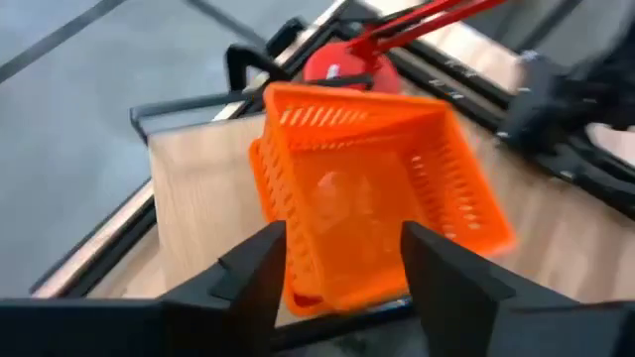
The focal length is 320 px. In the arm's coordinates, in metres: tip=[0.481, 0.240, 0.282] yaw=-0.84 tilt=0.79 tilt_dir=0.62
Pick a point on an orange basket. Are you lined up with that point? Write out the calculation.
Orange basket: at (364, 167)
Going straight down, the gripper lands at: (312, 287)
Offset right in the picture ≈ 0.048 m
Offset up in the picture ≈ 0.106 m
Picture right, in the arm's axes = (cos(yaw), sin(yaw)) = (cos(-0.84), sin(-0.84)) = (0.667, -0.745)
Picture up, in the arm's axes = (-sin(yaw), cos(yaw)) = (0.745, 0.667)
Move = offset right × picture right + offset up × picture up = 0.048 × (0.667, -0.745) + 0.106 × (0.745, 0.667) = (0.111, 0.035) m
Goal = tip + move = (0.481, 0.240) + (0.111, 0.035) = (0.592, 0.275) m
Length of the move = √(0.111² + 0.035²) = 0.116 m
Lined up (within 0.02 m)? 0.116 ≥ 0.02, so no
